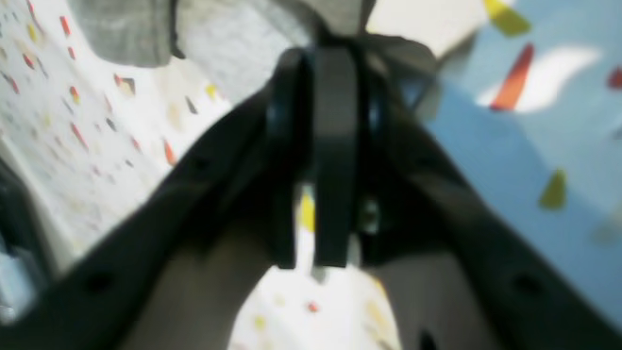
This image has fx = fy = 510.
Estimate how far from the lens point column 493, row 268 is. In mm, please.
67

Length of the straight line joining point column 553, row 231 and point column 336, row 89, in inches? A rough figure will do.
2

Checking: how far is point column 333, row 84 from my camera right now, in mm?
95

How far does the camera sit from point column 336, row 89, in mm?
94

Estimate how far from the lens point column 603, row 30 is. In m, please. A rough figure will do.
0.07

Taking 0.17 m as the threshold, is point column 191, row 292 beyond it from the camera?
No

